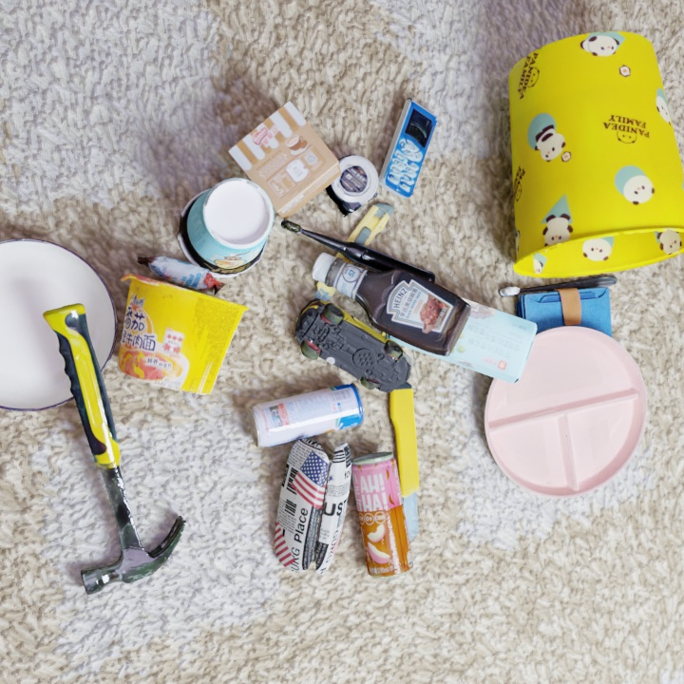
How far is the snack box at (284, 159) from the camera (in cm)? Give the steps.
Edges: (257, 125), (315, 196)
Actual size across the view ≈ 10.9 cm
Apparent size = √((315 − 257)² + (196 − 125)²) = 92 px
Focal length ≈ 870 px
Distance from the camera = focal length × actual size / apparent size = 870 × 10.9 / 92 = 103.1 cm
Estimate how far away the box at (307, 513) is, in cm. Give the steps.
Edges: (316, 442), (292, 571)
Actual size across the view ≈ 15.7 cm
Apparent size = √((316 − 292)² + (571 − 442)²) = 131 px
Distance from the camera = focal length × actual size / apparent size = 870 × 15.7 / 131 = 104.3 cm
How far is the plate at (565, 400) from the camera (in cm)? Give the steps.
Edges: (565, 326), (565, 496)
Actual size across the view ≈ 22.4 cm
Apparent size = 496 − 326 = 170 px
Distance from the camera = focal length × actual size / apparent size = 870 × 22.4 / 170 = 114.6 cm
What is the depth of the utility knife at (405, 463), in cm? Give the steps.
Edges: (399, 388), (412, 540)
Actual size across the view ≈ 19.3 cm
Apparent size = √((412 − 399)² + (540 − 388)²) = 153 px
Distance from the camera = focal length × actual size / apparent size = 870 × 19.3 / 153 = 109.7 cm
